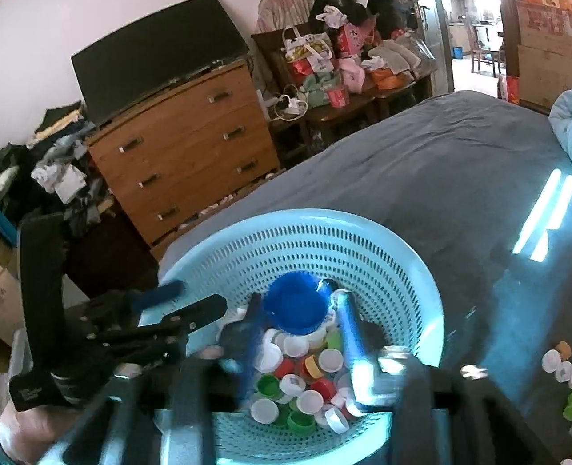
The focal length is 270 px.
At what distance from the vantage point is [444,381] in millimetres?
64

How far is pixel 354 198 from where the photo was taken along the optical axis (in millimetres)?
559

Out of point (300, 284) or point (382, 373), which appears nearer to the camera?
point (382, 373)

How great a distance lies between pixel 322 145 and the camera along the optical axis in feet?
4.54

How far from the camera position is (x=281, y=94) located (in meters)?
1.44

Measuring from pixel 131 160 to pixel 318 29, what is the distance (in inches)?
51.11

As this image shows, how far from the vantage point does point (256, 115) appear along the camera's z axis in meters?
1.19

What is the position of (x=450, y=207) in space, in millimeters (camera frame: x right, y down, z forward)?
(321, -49, 463)

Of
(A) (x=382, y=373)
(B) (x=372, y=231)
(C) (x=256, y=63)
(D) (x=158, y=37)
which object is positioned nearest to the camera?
(A) (x=382, y=373)

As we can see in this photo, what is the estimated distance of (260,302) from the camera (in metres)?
0.11

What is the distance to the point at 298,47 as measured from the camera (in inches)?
49.37

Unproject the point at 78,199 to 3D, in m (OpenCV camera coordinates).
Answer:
(-0.878, -0.136, 0.905)

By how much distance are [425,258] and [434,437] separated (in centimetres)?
40.3

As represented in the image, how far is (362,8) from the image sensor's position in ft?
3.95

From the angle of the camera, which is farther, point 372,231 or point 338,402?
point 372,231

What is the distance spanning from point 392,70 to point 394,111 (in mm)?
270

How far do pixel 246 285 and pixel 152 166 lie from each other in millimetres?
867

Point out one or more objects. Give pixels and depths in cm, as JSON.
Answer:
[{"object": "grey bedspread", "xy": [451, 162], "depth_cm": 56.6}, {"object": "blue cap", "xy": [296, 305], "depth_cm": 11.9}, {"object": "light blue perforated basket", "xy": [407, 282], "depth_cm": 27.7}]
